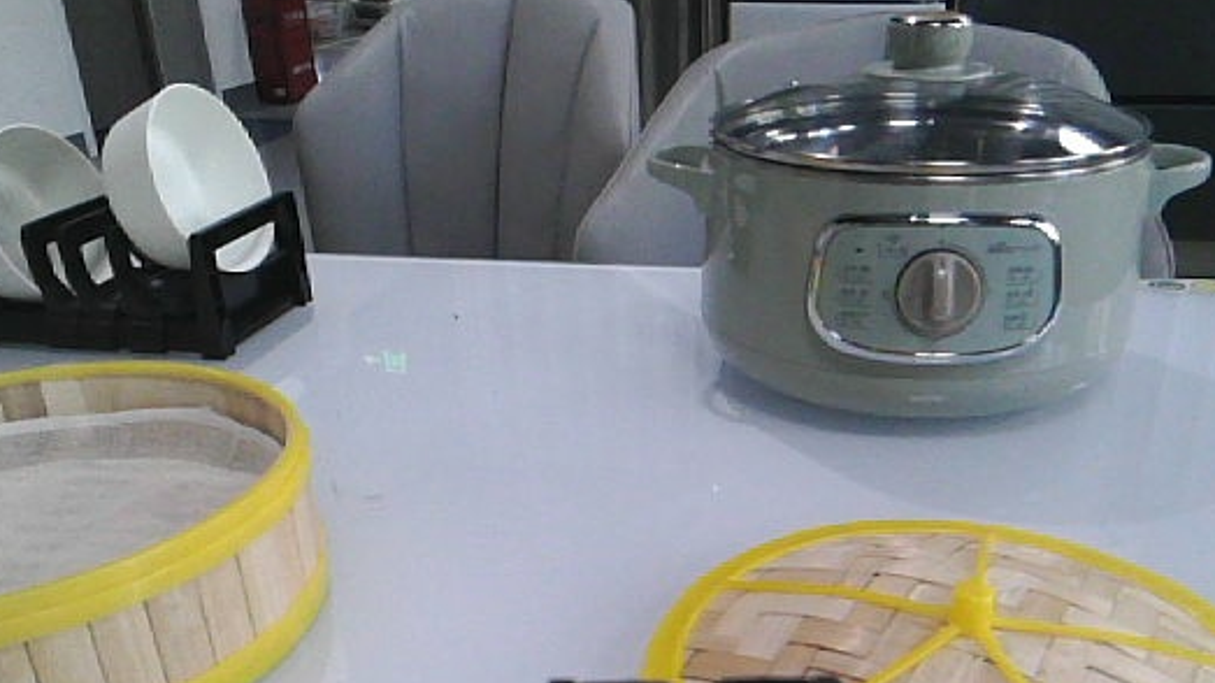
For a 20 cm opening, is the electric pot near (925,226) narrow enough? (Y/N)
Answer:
N.
